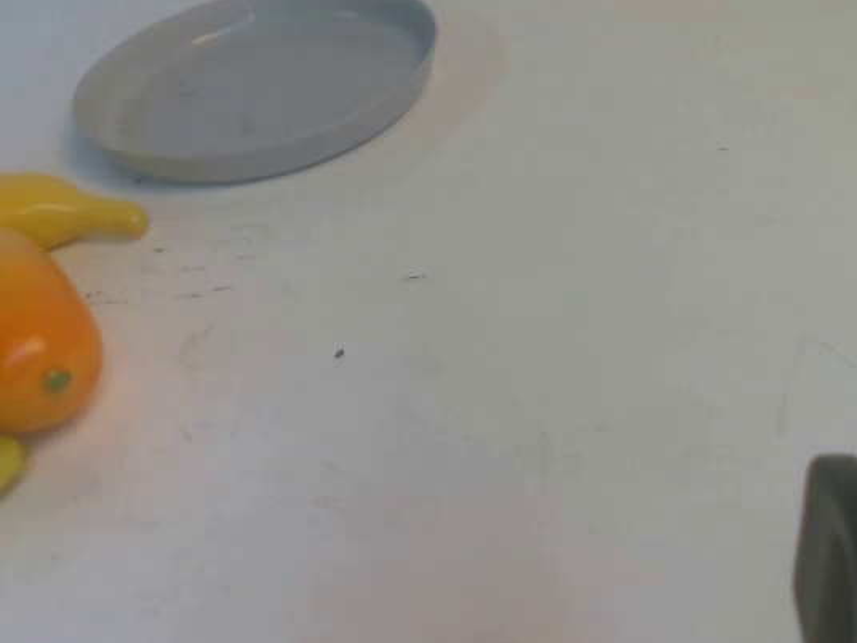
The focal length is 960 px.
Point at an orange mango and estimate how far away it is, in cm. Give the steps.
Location: (51, 346)
Opposite edges: (51, 259), (51, 426)
Size in pixels = 426 - 259 = 167 px
Real size ≈ 5.6 cm
Depth = focal length × real size / size in pixels = 960 × 5.6 / 167 = 32.2 cm
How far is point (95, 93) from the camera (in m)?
0.485
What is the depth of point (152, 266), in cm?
38.7
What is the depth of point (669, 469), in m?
0.285
